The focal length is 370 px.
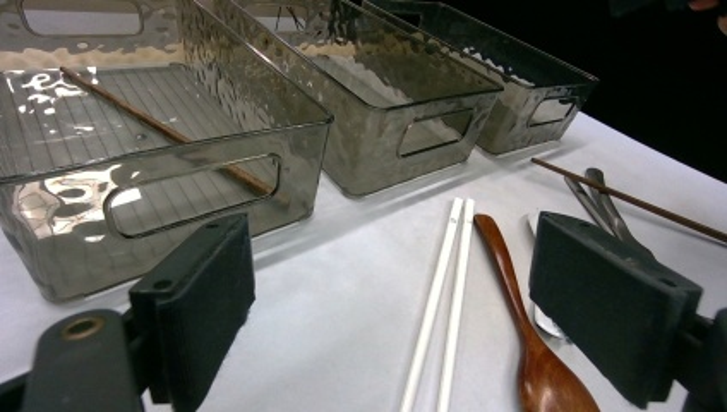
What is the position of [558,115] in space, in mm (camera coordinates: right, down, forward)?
(217, -99, 407)

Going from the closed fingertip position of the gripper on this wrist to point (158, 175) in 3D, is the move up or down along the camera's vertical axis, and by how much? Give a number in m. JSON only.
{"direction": "up", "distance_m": 0.020}

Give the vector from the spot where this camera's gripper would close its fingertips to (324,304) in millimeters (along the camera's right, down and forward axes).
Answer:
(-31, 48, 94)

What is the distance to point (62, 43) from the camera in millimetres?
318

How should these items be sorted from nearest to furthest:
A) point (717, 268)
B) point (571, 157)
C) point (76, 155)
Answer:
point (76, 155) < point (717, 268) < point (571, 157)

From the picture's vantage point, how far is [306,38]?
466 mm

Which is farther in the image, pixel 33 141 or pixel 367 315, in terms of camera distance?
pixel 33 141

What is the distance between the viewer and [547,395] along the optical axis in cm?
17.8

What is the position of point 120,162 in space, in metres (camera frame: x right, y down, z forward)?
(-0.097, -0.017, 0.148)

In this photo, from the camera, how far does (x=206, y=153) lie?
0.562 ft

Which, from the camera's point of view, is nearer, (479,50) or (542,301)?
(542,301)

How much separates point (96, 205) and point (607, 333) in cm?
18.1

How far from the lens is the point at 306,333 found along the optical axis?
7.49 inches

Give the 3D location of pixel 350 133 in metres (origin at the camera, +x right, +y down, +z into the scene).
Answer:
(-0.007, -0.050, 0.254)

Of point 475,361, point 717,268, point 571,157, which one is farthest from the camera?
point 571,157

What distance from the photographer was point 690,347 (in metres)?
0.062

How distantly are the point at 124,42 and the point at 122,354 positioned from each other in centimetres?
38.7

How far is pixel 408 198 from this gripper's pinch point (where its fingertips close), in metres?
0.188

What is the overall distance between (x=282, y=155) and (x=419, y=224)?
0.397ft

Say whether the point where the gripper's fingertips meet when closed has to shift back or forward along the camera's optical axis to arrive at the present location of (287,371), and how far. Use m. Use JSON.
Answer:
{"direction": "forward", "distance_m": 0.061}

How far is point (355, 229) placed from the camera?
25.8 cm

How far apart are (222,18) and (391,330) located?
32.7 cm

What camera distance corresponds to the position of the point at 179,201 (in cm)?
23.8

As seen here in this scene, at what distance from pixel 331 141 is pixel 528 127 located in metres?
0.224

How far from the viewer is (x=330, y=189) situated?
0.934 ft

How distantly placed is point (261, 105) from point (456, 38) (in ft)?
1.281

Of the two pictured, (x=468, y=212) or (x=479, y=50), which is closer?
(x=468, y=212)
